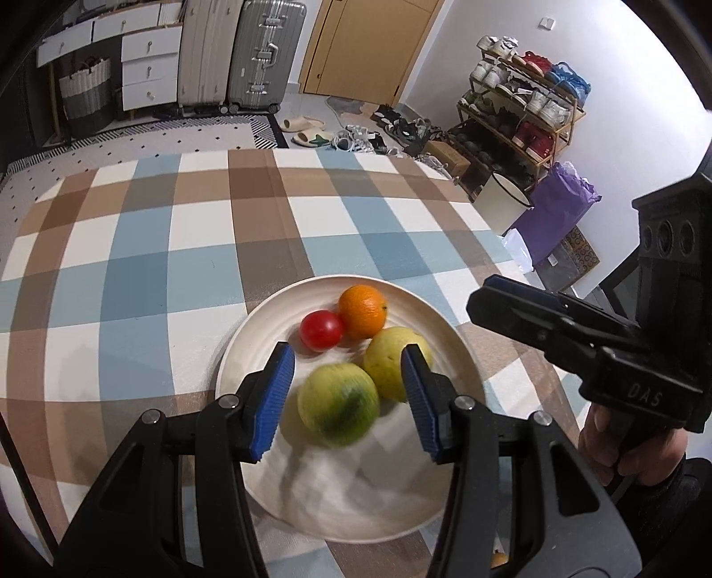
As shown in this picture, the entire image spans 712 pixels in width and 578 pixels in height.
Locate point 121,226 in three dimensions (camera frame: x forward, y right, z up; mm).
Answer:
(201, -229, 52)

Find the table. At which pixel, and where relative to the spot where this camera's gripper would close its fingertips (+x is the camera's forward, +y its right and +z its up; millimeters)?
[178, 249], offset (81, -153, 61)

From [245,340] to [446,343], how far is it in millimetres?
161

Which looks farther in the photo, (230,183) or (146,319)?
(230,183)

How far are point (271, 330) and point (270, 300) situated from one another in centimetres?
2.2

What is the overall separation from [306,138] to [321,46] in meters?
1.048

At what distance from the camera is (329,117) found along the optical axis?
1.564 meters

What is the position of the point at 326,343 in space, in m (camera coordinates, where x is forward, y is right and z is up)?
(0.179, -0.015, -0.044)

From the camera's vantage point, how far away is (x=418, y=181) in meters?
0.418

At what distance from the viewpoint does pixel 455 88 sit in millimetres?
1598

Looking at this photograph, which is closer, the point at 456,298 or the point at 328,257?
the point at 328,257

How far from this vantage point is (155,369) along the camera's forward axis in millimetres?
150

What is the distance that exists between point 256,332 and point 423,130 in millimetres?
1884

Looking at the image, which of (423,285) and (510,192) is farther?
(510,192)

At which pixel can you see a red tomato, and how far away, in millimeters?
(321, 330), 177 millimeters

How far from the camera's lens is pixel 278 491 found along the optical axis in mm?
122

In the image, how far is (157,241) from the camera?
208 mm

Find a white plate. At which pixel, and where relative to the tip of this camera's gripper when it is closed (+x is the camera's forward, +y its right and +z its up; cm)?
(249, 356), offset (3.9, -6.6, -1.7)

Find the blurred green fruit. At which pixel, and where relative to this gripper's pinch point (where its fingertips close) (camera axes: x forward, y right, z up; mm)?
(338,409), offset (3, -5, -35)

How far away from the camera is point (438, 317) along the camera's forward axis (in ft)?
0.730

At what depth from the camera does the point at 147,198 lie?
0.232 m
